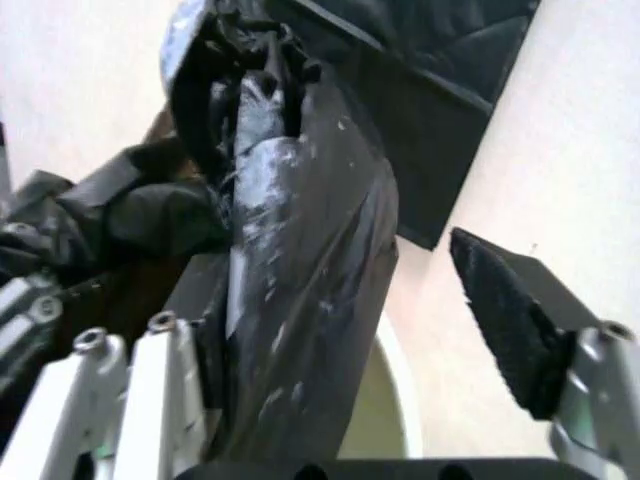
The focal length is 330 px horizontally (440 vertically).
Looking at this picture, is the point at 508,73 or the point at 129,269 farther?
the point at 508,73

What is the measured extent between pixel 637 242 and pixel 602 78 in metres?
0.121

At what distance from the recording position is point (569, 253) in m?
0.320

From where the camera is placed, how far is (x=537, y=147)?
0.988ft

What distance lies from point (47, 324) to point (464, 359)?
40.5 cm

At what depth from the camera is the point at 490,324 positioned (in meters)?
0.109

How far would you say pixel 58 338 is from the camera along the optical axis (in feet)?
0.474

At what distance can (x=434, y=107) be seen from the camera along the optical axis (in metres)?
0.294

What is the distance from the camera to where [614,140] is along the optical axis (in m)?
0.280

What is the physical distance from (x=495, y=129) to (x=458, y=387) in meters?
0.245

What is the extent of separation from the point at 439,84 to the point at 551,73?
9.7 cm

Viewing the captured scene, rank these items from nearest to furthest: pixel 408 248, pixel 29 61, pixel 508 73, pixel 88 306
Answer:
pixel 88 306 → pixel 508 73 → pixel 408 248 → pixel 29 61

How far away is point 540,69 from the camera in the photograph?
0.282 m

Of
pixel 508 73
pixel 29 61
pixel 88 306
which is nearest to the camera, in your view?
pixel 88 306

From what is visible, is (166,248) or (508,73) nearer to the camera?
(166,248)

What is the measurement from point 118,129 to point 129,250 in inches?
15.36

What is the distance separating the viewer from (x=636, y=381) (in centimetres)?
6.6

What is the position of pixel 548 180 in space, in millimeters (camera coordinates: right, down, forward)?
(222, -44, 306)

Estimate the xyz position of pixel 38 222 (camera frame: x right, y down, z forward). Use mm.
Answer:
(-131, -7, 151)

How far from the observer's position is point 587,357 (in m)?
0.076

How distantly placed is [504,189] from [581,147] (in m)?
0.066

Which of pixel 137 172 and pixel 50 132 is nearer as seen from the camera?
pixel 137 172

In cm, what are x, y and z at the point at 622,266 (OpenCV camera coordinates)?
(29.4, 1.8, 30.7)
